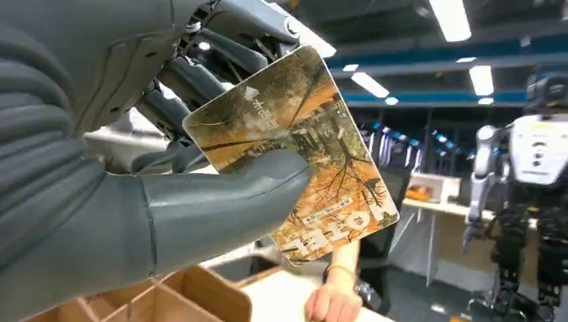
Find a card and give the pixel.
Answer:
[294, 148]

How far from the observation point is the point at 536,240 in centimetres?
126.8

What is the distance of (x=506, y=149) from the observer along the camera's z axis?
1.362m

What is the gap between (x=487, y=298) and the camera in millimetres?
1827

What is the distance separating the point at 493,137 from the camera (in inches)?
55.16

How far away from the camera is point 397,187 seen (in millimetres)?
922
